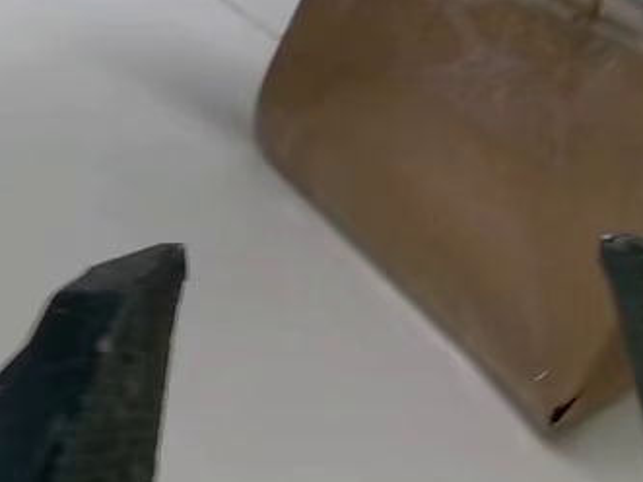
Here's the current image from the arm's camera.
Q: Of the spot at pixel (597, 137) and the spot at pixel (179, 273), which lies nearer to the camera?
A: the spot at pixel (179, 273)
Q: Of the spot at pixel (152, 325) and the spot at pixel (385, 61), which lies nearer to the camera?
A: the spot at pixel (152, 325)
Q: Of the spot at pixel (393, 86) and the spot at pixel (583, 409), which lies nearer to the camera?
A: the spot at pixel (583, 409)
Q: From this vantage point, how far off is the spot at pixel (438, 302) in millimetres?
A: 299mm
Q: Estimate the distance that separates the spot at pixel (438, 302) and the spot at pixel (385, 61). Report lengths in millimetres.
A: 99mm
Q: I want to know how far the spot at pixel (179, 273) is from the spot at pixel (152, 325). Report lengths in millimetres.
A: 16mm
